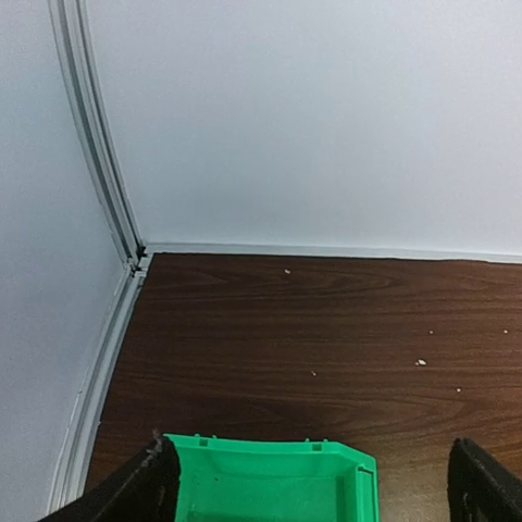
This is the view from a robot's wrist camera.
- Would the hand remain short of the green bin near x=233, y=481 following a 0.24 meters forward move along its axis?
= no
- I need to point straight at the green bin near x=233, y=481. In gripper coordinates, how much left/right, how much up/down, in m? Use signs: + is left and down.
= (+0.07, +0.22)
